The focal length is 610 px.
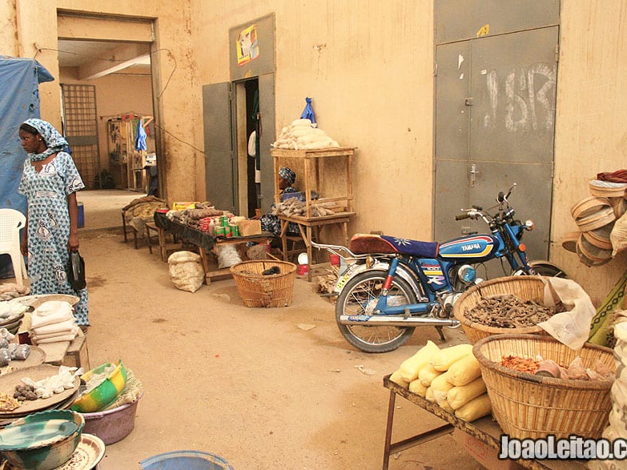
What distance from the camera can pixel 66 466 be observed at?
110 inches

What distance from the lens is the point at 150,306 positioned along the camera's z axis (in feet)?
22.2

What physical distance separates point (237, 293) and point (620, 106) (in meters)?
4.42

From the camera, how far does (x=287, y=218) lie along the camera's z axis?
299 inches

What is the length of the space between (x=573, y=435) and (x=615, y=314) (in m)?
1.69

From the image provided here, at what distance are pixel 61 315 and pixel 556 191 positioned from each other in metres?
4.06

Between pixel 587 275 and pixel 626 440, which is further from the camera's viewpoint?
pixel 587 275

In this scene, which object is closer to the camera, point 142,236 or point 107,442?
point 107,442

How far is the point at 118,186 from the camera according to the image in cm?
2040

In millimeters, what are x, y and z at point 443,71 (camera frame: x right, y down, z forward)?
(1316, -1657, 6204)

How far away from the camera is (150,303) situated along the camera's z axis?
22.5 ft

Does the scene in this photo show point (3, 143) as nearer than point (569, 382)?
No

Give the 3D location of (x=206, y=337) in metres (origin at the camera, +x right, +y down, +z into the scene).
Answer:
(-0.99, 0.95, 5.70)

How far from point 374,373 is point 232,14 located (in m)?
7.35

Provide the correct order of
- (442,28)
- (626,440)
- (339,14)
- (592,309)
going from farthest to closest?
(339,14) > (442,28) > (592,309) > (626,440)

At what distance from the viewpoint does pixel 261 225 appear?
25.7 feet

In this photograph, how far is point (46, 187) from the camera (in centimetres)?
520

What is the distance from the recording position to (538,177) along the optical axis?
537 centimetres

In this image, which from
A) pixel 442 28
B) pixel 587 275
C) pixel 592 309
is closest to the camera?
pixel 592 309

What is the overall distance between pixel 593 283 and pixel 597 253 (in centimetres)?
56

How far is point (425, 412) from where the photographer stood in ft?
13.4

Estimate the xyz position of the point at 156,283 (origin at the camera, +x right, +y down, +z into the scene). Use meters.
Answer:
(-1.98, 0.62, 7.74)

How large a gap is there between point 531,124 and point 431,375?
322 cm
